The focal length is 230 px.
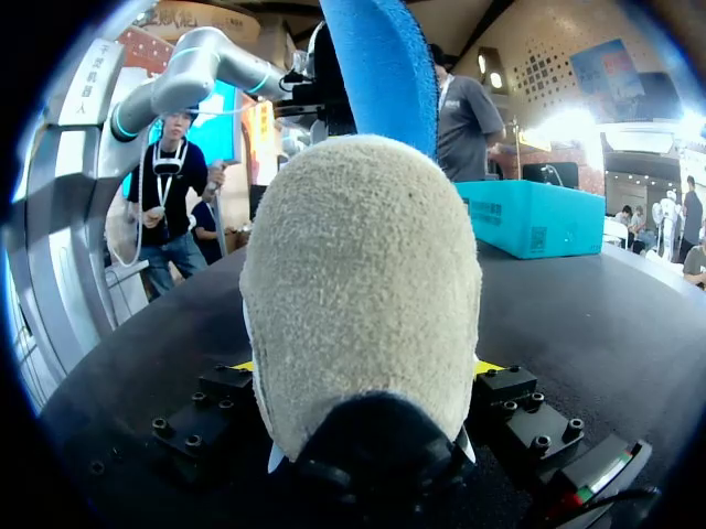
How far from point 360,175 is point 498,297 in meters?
0.249

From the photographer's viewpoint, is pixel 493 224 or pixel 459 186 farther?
pixel 459 186

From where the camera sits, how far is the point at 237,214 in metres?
3.467

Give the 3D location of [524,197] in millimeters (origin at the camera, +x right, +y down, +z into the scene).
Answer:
(269, -127, 322)

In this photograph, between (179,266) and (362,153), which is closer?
(362,153)

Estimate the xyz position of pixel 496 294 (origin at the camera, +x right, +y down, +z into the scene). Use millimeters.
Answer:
(150, 28, 242)

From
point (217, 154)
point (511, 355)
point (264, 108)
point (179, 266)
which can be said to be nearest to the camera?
point (511, 355)

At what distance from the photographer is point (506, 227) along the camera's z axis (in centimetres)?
38.9

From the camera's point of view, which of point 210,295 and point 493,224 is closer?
point 210,295

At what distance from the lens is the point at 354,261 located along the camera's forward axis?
4.5 centimetres

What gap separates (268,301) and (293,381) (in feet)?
0.061

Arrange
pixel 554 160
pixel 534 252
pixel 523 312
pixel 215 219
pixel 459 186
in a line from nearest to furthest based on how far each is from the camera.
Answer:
pixel 523 312, pixel 534 252, pixel 459 186, pixel 215 219, pixel 554 160

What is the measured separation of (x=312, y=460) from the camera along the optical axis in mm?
39

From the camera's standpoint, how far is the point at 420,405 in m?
0.044

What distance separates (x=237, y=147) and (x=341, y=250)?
5.317 ft

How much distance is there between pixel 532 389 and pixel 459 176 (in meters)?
1.158

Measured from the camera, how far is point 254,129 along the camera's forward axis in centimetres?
357.2

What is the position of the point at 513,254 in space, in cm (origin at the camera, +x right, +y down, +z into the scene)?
(27.1, -3.2, 37.5)

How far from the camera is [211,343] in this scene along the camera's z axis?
177 mm

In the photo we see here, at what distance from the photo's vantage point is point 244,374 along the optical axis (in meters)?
0.076

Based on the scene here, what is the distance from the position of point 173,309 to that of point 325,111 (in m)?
0.319

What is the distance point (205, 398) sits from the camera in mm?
59

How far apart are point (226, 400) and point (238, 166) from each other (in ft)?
14.578
